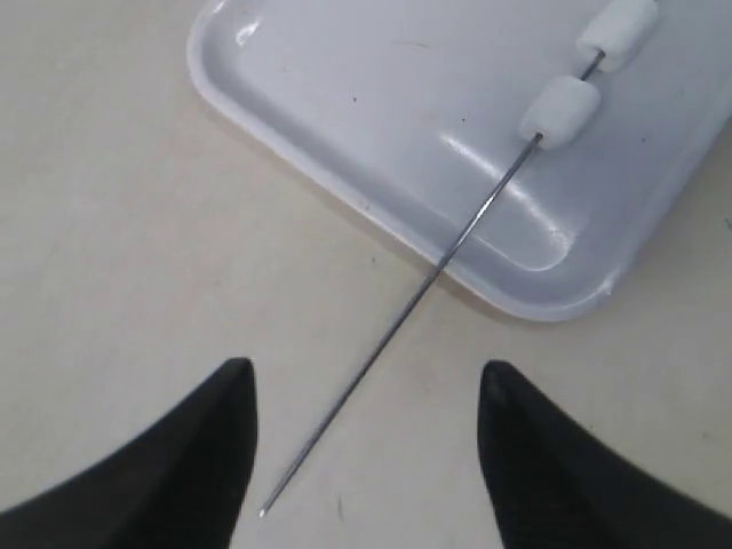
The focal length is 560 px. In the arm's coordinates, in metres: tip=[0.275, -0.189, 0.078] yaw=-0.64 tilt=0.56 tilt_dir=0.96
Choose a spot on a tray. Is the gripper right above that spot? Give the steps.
Tray: pixel (342, 116)
Spot straight below the gripper: (372, 383)
Error right in the image ≈ -0.012 m
Error up in the image ≈ 0.106 m
Image right, in the arm's axes = (cos(yaw), sin(yaw)) = (cos(-0.64), sin(-0.64)) = (0.802, -0.597)
Image up, in the arm's axes = (-sin(yaw), cos(yaw)) = (0.597, 0.802)
Move = error right × image right + error up × image up = -0.012 × (0.802, -0.597) + 0.106 × (0.597, 0.802) = (0.054, 0.092) m
Goal = tip + move = (0.275, -0.189) + (0.054, 0.092) = (0.329, -0.097) m
Length of the move = √(0.054² + 0.092²) = 0.107 m
Lined up (within 0.02 m)? 0.107 ≥ 0.02, so no
